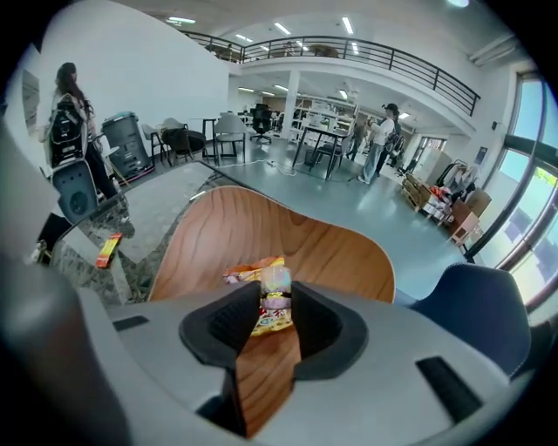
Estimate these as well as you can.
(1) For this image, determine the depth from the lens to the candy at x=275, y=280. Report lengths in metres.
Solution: 0.1m
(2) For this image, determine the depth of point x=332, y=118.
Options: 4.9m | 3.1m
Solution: 3.1m
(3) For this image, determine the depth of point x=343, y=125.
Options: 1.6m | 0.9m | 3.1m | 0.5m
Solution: 3.1m
